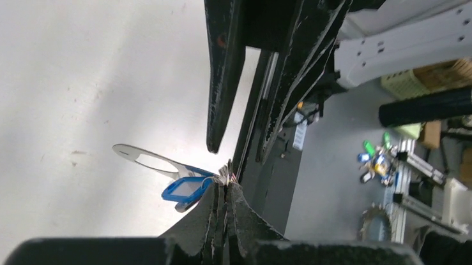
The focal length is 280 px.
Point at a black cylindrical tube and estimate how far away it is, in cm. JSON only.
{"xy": [442, 105], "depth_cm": 64.9}
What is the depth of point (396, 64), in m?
0.401
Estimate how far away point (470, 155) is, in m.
3.275
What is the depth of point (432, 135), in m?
2.540
